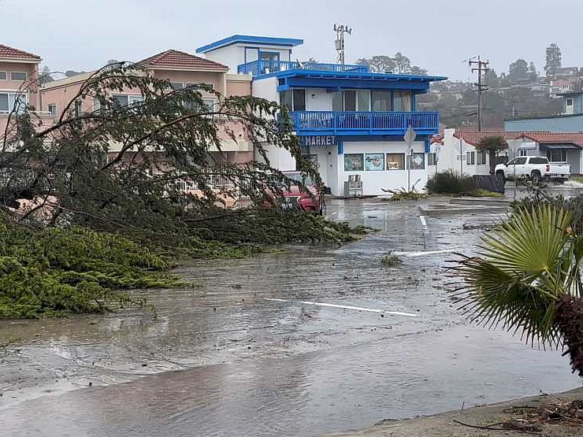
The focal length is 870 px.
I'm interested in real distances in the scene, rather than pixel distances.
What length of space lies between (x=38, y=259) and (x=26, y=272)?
0.96 m

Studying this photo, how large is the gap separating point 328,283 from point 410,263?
288 centimetres

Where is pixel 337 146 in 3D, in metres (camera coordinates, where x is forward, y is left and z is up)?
(45.07, -2.38, 3.71)

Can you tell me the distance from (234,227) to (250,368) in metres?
9.61

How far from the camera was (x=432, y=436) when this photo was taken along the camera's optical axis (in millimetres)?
5740

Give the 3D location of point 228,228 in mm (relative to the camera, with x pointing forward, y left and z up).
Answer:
(17743, 1292, -208)

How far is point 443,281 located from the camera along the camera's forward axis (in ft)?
44.5

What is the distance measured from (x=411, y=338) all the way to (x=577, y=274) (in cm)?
364

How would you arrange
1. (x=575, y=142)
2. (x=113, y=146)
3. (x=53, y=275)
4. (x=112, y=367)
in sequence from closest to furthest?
(x=112, y=367)
(x=53, y=275)
(x=113, y=146)
(x=575, y=142)

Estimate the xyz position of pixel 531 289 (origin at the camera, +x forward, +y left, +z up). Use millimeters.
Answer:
(6141, -1687, -499)

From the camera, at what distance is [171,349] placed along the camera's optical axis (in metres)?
9.00

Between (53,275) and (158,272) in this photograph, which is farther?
(158,272)

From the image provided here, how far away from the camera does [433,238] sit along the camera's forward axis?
20.7 metres

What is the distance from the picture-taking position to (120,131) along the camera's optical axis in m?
16.2

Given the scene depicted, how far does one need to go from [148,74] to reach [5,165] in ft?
11.7

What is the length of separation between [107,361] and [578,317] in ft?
15.0

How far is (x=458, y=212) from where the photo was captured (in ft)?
103

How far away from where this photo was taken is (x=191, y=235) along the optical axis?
56.4 feet

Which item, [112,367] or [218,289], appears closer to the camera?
[112,367]

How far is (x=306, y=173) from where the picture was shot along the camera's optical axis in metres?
17.7

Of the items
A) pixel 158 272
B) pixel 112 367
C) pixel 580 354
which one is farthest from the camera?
pixel 158 272

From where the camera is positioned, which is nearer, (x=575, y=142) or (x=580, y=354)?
(x=580, y=354)

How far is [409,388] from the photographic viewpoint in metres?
7.61
